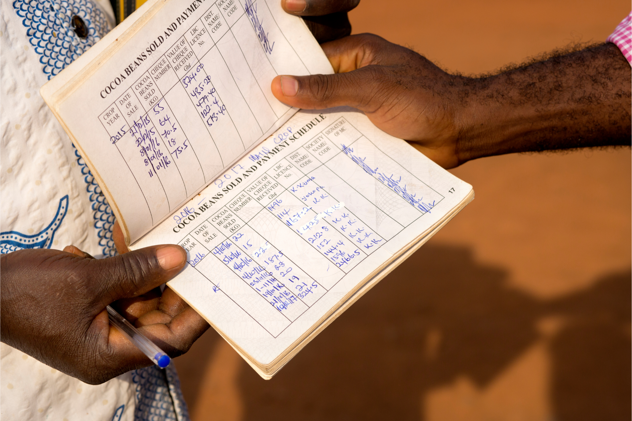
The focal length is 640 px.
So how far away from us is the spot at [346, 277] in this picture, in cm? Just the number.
43.7
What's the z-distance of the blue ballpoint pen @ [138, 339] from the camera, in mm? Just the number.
424
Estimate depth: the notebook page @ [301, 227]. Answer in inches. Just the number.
17.9
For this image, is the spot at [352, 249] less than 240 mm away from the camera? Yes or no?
No
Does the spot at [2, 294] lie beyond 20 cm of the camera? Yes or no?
Yes
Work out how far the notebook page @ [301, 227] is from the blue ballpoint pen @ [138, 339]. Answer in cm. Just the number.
13.4
